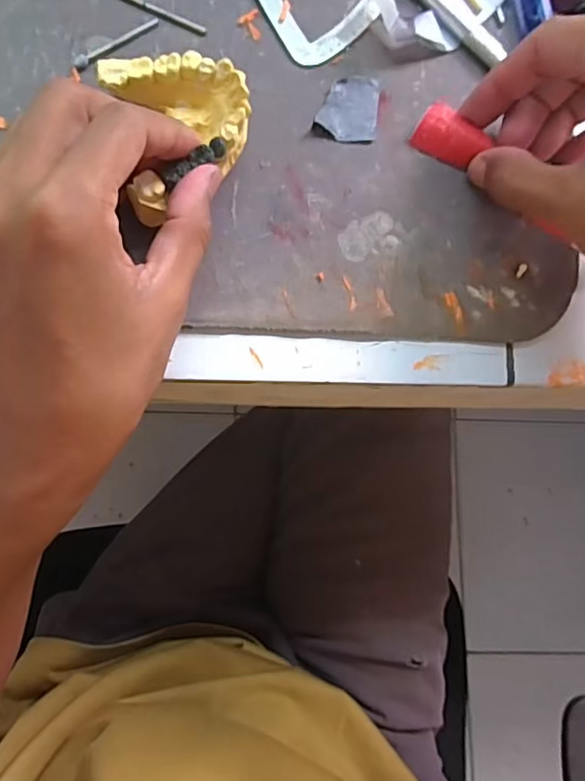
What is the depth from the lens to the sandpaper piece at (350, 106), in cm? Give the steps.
Edge pixels: (312, 120), (378, 119)
Physical size across the line of sight ≈ 2.8 cm
Size in the image = √((378 - 312)² + (120 - 119)²) = 66 px
Focal length ≈ 570 px
Depth = focal length × physical size / size in the image = 570 × 2.8 / 66 = 24.2 cm
